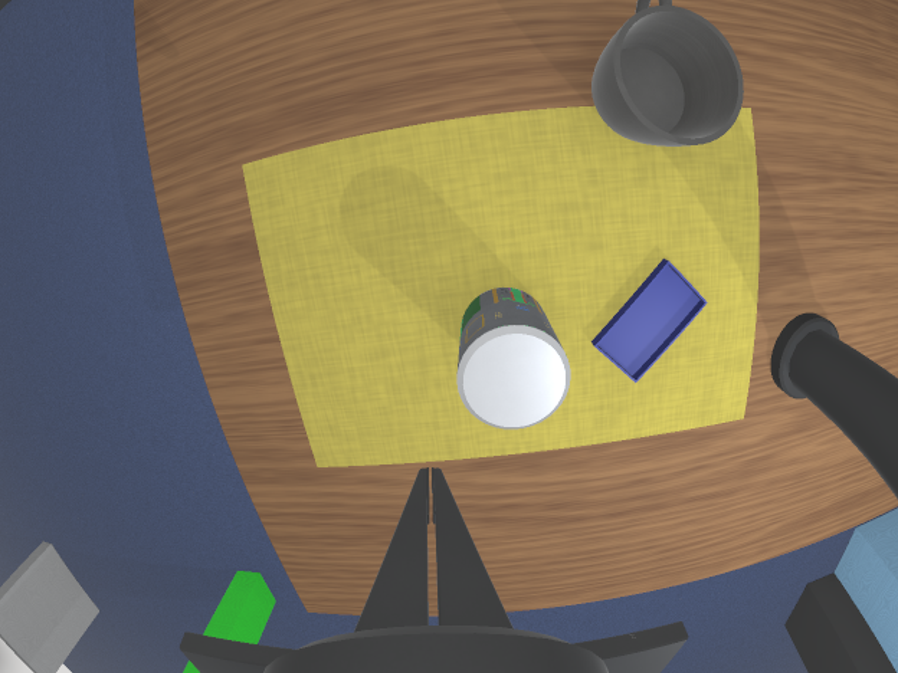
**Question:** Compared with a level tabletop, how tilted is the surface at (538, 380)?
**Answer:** 0°

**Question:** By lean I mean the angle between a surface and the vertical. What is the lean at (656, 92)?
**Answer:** 90°

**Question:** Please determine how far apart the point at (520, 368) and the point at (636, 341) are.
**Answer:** 162 millimetres

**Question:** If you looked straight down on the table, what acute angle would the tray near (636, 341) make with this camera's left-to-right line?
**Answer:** 52°

